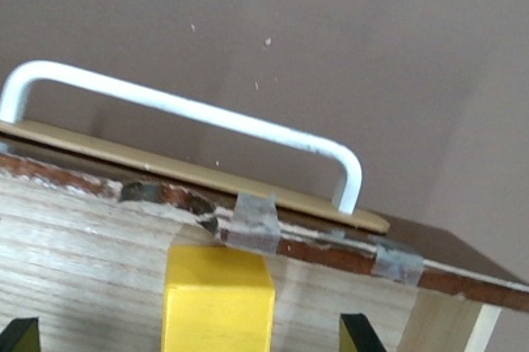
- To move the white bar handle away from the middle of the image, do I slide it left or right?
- Left
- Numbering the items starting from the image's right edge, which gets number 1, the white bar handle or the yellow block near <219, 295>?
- The yellow block
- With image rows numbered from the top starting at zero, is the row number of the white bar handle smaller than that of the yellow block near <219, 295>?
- Yes
